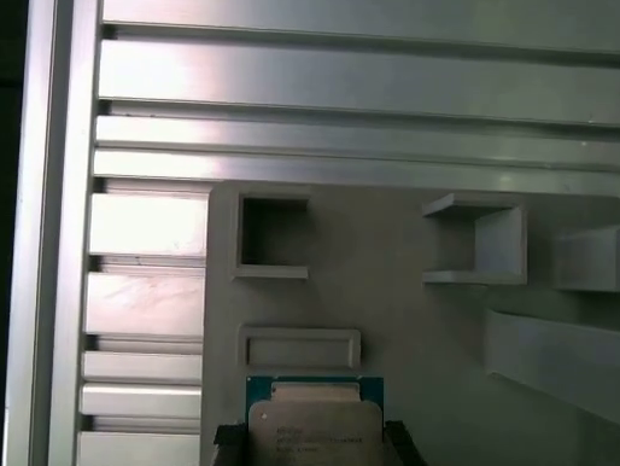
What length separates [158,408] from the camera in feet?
0.764

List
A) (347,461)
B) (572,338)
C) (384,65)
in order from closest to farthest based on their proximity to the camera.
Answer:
1. (347,461)
2. (572,338)
3. (384,65)

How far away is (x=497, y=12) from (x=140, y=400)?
0.904 ft

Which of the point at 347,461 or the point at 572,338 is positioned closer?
the point at 347,461

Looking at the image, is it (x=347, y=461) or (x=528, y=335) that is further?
(x=528, y=335)

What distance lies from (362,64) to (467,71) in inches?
2.21

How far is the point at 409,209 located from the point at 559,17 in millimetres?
135

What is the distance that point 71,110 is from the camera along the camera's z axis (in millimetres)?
240

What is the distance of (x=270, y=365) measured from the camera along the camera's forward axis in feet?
0.739

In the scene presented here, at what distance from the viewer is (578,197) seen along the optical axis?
255 mm

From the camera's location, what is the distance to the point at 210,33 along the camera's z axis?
0.826ft

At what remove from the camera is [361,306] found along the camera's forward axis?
239 millimetres

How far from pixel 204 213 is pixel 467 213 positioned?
0.128m

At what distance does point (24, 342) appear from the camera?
0.228 metres

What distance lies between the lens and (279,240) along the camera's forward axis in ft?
0.780

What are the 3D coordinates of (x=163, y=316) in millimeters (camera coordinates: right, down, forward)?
(-74, 42, 237)

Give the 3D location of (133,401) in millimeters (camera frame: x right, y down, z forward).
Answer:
(-89, 85, 232)

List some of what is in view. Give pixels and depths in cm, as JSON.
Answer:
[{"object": "grey holder", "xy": [444, 345], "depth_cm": 24.1}, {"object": "cpu", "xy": [314, 454], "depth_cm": 14.6}]
